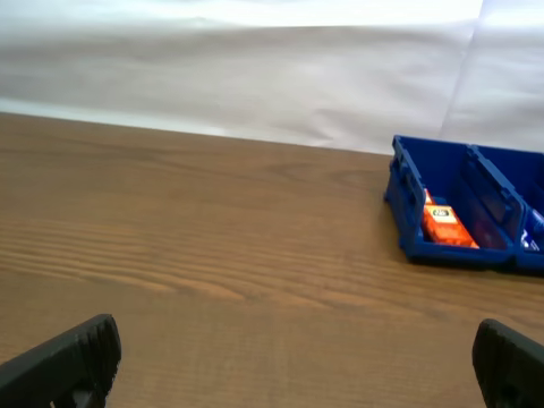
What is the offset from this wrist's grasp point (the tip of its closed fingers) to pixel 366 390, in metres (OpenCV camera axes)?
(0.063, 0.097, 0.161)

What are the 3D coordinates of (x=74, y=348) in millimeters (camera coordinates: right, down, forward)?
(-45, 33, 85)

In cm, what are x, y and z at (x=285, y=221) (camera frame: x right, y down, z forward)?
(1.6, 2.0, 42.7)

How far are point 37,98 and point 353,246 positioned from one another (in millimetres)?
579

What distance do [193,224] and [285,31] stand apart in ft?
1.01

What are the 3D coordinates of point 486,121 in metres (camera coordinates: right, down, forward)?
(0.332, -0.127, 0.550)

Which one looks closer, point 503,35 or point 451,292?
point 451,292

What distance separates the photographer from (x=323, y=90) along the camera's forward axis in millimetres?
556

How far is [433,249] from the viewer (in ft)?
1.16

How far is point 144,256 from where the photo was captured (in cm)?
36.2

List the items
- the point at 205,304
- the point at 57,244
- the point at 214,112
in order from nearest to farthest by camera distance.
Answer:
1. the point at 205,304
2. the point at 57,244
3. the point at 214,112

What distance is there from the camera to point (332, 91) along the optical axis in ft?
1.82

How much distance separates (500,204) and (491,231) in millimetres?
30

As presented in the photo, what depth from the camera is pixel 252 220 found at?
42.5 cm

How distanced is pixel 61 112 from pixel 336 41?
47.1 cm

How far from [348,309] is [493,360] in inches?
9.76

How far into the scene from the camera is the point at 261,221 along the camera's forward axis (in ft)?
1.39

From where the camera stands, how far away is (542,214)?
0.43m

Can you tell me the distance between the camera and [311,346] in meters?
0.28

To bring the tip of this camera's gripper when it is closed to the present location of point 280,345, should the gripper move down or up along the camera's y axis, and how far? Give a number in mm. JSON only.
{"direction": "down", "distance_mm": 74}

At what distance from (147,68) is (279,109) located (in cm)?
21.3

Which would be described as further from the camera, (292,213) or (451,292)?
(292,213)

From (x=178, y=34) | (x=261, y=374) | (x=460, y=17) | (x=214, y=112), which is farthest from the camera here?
(x=214, y=112)

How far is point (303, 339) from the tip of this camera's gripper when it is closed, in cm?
20.8

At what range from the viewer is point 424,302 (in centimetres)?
33.1

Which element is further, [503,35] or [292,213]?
[503,35]

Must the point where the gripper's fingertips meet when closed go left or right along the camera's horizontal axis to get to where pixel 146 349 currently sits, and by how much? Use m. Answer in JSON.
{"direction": "left", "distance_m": 0.097}
